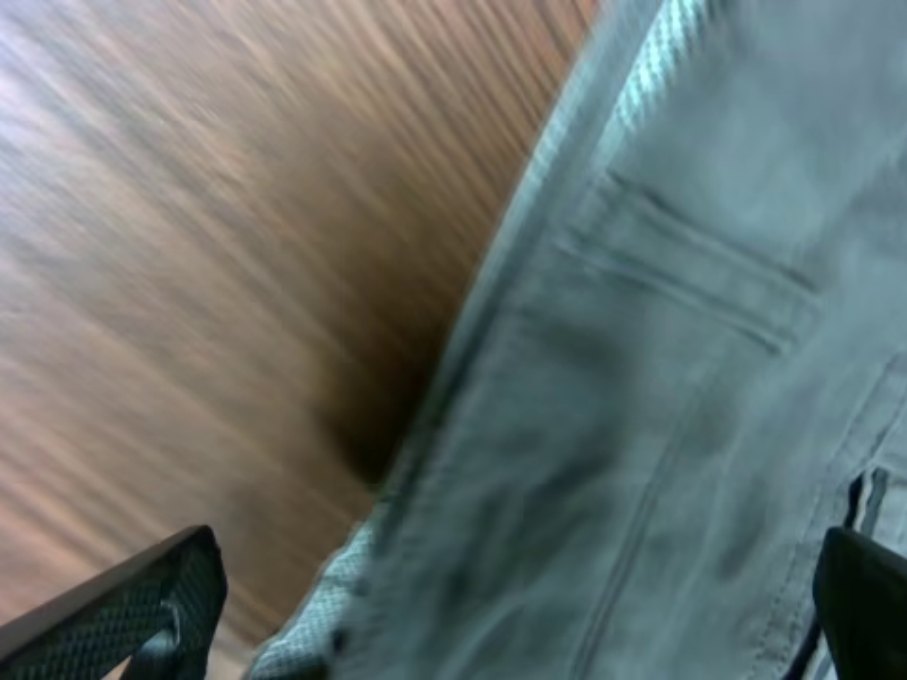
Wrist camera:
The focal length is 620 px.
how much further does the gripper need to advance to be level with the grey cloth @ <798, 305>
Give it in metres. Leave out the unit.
0.058
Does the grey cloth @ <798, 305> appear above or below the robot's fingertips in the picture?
above
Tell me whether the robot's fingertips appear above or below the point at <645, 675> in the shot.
above
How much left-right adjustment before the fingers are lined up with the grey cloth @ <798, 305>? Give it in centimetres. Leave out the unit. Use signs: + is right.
6.3
